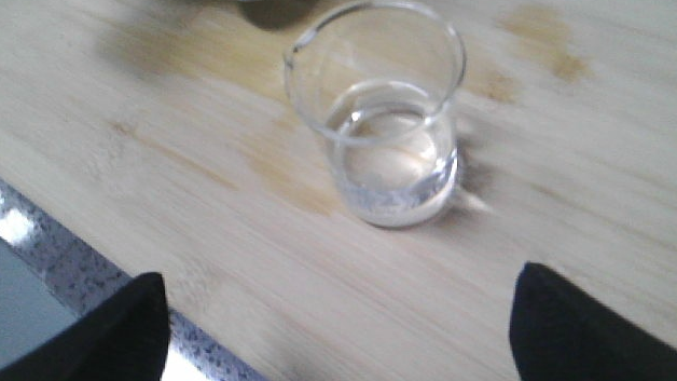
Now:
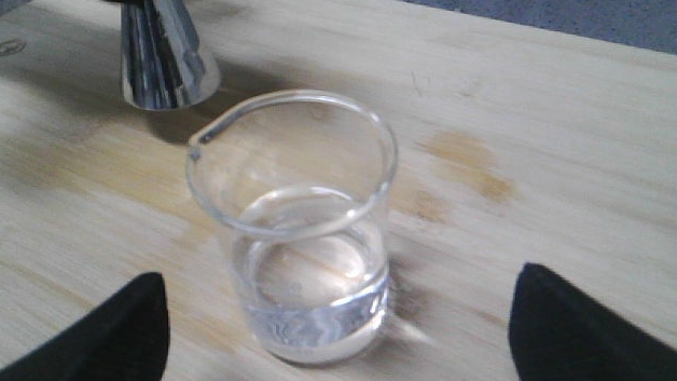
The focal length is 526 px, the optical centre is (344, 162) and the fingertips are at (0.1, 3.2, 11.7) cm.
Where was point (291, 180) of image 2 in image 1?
[372, 74]
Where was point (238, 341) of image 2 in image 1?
[334, 208]
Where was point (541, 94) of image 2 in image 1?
out of view
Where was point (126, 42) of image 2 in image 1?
out of view
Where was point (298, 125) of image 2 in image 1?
[376, 27]
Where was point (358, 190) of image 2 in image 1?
[432, 87]
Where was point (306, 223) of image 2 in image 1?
[387, 112]
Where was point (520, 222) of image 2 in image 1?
[588, 102]
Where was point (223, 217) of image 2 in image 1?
[313, 123]
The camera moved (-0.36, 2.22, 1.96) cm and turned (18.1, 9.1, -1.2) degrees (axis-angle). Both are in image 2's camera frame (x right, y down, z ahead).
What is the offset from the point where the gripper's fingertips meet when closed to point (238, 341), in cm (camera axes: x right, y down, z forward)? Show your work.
Match in image 1: (334, 208)
Lens distortion: small
Corrected for the turn = (334, 208) rotated by (-18.1, -9.1, 1.2) degrees = (241, 388)
Shift in y = 388 - 341 = 47 px
Pixels from centre = 388 - 162 = 226 px
Depth = (focal length * move down - pixels from centre * move ahead) / shift = (526 * 2.22 - 226 * 1.96) / 47 = (1167.72 - 442.96) / 47 = 724.76 / 47 = 15.4 cm
Right of the camera = (x - centre x) * depth / focal length = (238 - 344) * 15.4 / 526 = -3.1 cm
Down from the camera = (y - centre y) * depth / focal length = (341 - 162) * 15.4 / 526 = 5.2 cm
Offset = (right, down, depth) - fingertips = (-3.1, 5.2, 15.4) - (0.1, 3.2, 11.7) = (-3.2, 2.0, 3.7) cm
If I closed now, would that point be between the fingertips? no
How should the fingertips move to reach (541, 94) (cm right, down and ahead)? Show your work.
Match in image 1: out of view, so can't triangulate
Depth by eye ≈ 23.6 cm
Right of the camera = (x - centre x) * depth / focal length = (541 - 344) * 23.6 / 526 = 8.8 cm
Down from the camera = (y - centre y) * depth / focal length = (94 - 162) * 23.6 / 526 = -3.1 cm
Offset = (right, down, depth) - fingertips = (8.8, -3.1, 23.6) - (0.1, 3.2, 11.7) = (8.7, -6.3, 11.9) cm
If I closed now, would that point be between the fingertips? no
